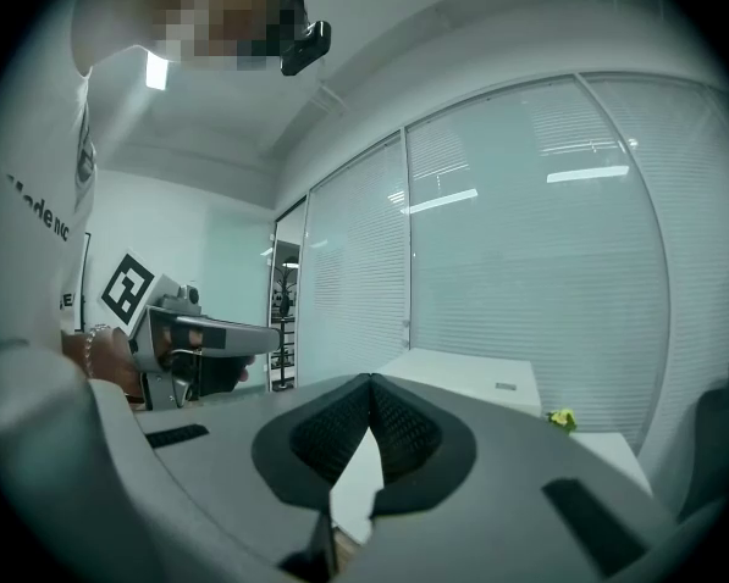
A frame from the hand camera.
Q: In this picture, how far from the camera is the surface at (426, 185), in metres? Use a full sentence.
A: The range from the camera to the surface at (426, 185) is 0.81 m.
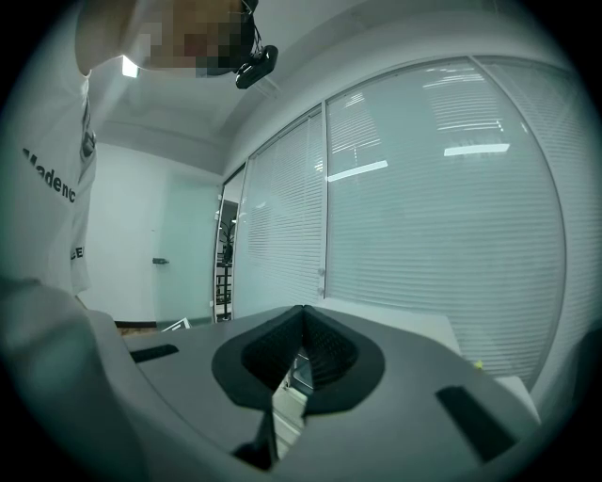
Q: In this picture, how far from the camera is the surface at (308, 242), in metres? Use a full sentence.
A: The range from the camera to the surface at (308, 242) is 0.77 m.
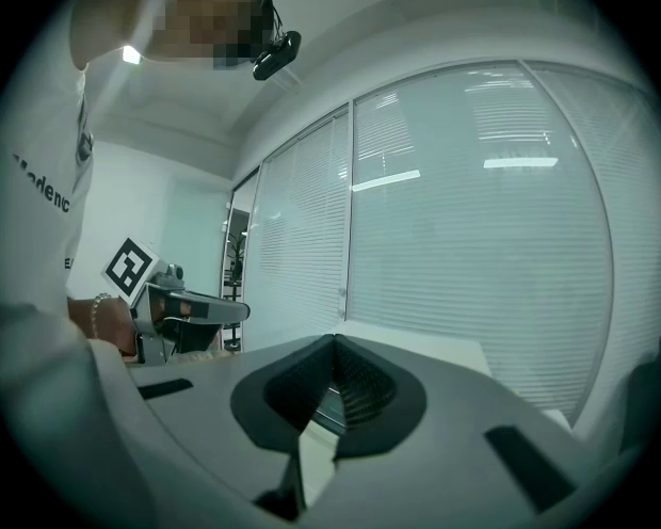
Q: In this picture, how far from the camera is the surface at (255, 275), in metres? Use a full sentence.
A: The range from the camera to the surface at (255, 275) is 1.21 m.
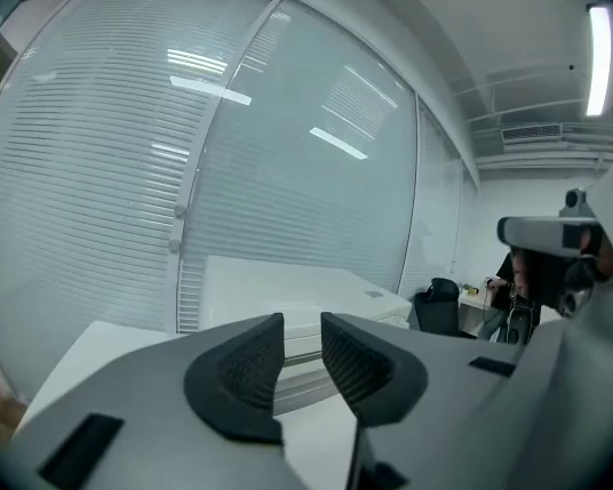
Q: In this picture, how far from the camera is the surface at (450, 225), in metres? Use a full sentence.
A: The range from the camera to the surface at (450, 225) is 1.33 m.
